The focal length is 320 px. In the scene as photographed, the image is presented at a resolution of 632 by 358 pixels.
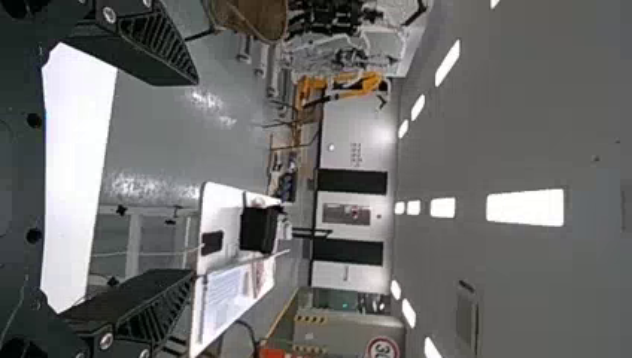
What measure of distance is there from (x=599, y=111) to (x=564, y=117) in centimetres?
33.6

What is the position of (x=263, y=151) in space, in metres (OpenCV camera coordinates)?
(-0.692, -0.336, 4.172)

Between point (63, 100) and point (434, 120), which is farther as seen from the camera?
point (434, 120)

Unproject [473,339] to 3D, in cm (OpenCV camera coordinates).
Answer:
(174.5, 180.8, 357.0)

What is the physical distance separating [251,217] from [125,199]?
2.549 ft

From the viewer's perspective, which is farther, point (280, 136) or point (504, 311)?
point (280, 136)

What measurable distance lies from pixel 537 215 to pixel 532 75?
1.20 metres

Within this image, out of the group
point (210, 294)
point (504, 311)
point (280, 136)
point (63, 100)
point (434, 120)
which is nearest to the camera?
point (63, 100)

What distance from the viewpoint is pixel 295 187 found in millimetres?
5932

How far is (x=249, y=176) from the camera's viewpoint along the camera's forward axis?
12.242 ft

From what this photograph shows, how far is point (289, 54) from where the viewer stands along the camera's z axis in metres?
4.61

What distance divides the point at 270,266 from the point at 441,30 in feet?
17.39

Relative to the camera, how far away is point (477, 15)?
4031mm

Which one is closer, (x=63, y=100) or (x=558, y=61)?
(x=63, y=100)

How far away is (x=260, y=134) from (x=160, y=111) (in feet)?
6.79

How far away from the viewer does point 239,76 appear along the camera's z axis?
331.3cm

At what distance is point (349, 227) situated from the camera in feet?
30.18

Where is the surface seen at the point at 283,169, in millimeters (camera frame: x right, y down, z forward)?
(-540, -134, 5334)

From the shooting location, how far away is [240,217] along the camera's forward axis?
147.4cm

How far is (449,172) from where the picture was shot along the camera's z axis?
4791 mm

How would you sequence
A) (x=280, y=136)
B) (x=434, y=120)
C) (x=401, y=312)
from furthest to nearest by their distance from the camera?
(x=401, y=312) > (x=434, y=120) > (x=280, y=136)

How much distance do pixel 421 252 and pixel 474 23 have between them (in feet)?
13.10

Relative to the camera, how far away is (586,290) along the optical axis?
79.14 inches
